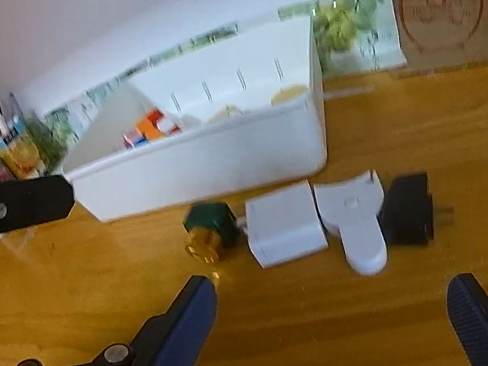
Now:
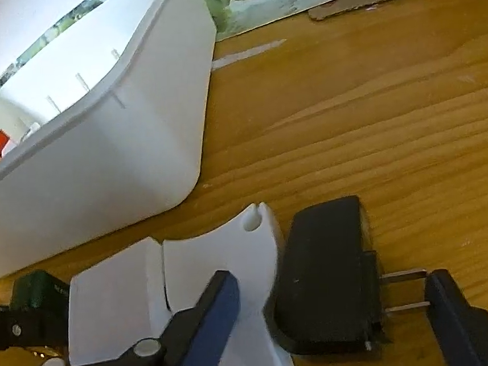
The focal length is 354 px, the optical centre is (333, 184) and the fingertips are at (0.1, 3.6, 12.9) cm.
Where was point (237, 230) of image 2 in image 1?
[361, 183]
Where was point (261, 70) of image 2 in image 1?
[355, 105]
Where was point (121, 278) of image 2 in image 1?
[291, 203]
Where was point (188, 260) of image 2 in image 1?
[331, 196]
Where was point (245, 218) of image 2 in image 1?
[364, 177]
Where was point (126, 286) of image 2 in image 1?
[296, 207]
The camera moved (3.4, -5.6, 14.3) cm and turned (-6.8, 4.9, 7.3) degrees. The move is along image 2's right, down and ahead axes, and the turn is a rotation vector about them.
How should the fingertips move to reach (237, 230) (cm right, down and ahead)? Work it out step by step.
In image 1: (361, 183)
Lens distortion: small
With the camera's turn undone = (361, 183) rotated by (6.8, -4.9, -7.3) degrees = (328, 139)
Disparity in x = 328 - 237 = 91 px
Pixels from centre = 328 - 333 = -5 px
Depth = (focal length * move right - pixels from centre * move ahead) / disparity = (354 * 3.4 - (-5) * 14.3) / 91 = (1203.6 - (-71.5)) / 91 = 1275.1 / 91 = 14.0 cm
Right of the camera = (x - centre x) * depth / focal length = (237 - 333) * 14.0 / 354 = -3.8 cm
Down from the camera = (y - centre y) * depth / focal length = (230 - 184) * 14.0 / 354 = 1.8 cm
From the fingertips = (right, down, depth) - fingertips = (-3.8, 1.8, 14.0) - (0.1, 3.6, 12.9) = (-3.9, -1.8, 1.1) cm
If I closed now, would that point be between the fingertips? maybe
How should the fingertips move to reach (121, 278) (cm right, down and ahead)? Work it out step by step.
In image 1: (291, 203)
Lens distortion: too large to triangulate
Depth ~ 13.0 cm
Right of the camera ~ -9.2 cm
Down from the camera ~ 4.1 cm
From the fingertips = (right, down, depth) - fingertips = (-9.2, 4.1, 13.0) - (0.1, 3.6, 12.9) = (-9.3, 0.5, 0.1) cm
If I closed now, would that point be between the fingertips? no
